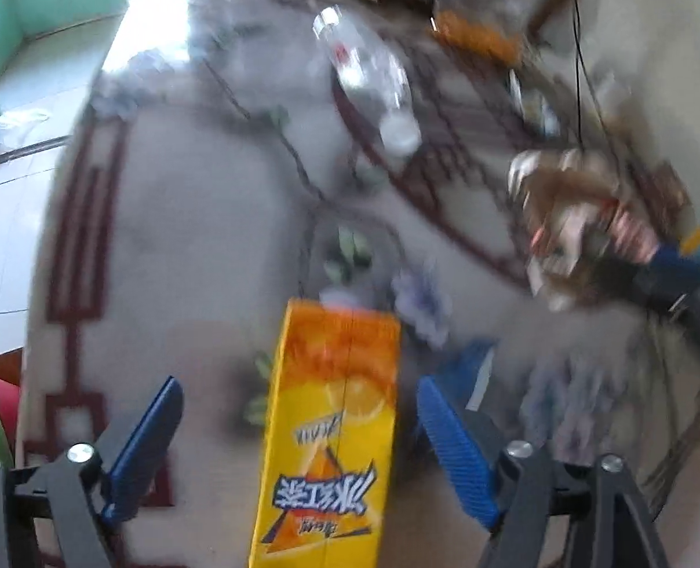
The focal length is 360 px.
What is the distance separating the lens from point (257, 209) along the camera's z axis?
0.733 feet

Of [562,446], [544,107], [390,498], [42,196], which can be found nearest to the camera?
[390,498]

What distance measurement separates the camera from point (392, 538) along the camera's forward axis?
0.525 feet

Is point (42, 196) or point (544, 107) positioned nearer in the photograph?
point (544, 107)

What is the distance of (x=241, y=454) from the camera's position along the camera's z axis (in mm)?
161

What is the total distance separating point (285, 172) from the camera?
242 millimetres

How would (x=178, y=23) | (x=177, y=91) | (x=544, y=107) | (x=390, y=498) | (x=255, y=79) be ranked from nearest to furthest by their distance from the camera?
(x=390, y=498), (x=177, y=91), (x=255, y=79), (x=178, y=23), (x=544, y=107)

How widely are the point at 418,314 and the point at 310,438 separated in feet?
0.36

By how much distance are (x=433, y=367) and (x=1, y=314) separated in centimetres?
123.5

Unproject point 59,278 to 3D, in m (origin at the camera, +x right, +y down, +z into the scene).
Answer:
(-0.179, -0.004, 0.167)

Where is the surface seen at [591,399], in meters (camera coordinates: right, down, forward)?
(0.204, 0.093, 0.234)

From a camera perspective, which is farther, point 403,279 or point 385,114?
point 385,114

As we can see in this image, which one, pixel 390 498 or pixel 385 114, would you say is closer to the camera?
pixel 390 498

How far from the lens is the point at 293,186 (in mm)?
239

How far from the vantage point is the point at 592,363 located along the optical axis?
249 millimetres

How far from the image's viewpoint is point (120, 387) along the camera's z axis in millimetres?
156

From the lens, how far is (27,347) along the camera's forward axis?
145 millimetres

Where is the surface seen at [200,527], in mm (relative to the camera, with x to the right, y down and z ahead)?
(-71, 125, 138)

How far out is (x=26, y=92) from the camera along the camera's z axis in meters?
1.08

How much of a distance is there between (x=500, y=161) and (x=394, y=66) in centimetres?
13.9

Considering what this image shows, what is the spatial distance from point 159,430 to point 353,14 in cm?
54.6

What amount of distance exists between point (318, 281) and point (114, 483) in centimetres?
16.6

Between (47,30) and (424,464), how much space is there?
2993 millimetres
